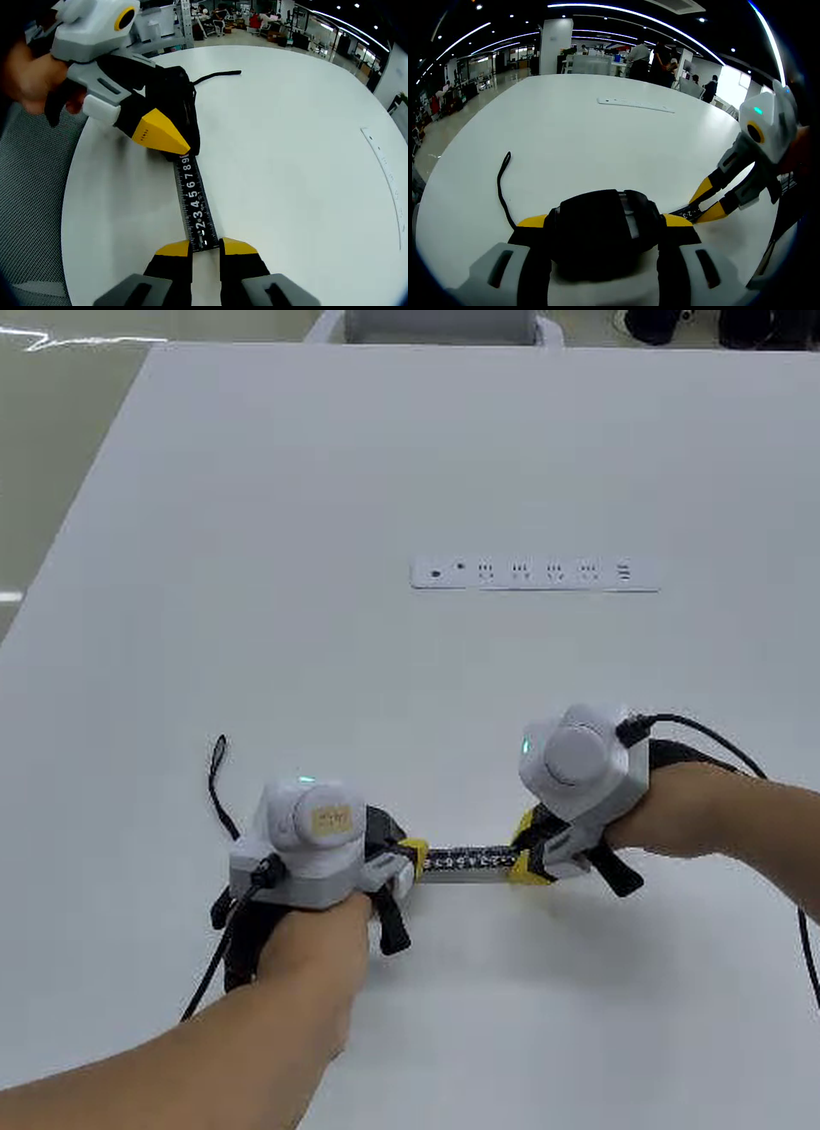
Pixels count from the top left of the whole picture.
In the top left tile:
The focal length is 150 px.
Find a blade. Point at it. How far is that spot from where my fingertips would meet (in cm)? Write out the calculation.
Where the fingertips would meet: pixel (212, 238), depth ~ 12.5 cm
Blade: pixel (195, 199), depth ~ 12.9 cm
Forward = object depth - fingertip depth = 12.9 - 12.5 = 0.4 cm
Right of the fingertips ~ -1.5 cm
Down from the fingertips ~ -3.6 cm
Distance = sqrt(forward**2 + right**2 + down**2) = sqrt(0.4**2 + (-1.5)**2 + (-3.6)**2) = 3.9 cm
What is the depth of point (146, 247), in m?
0.12
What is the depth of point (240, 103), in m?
0.21
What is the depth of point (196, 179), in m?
0.14
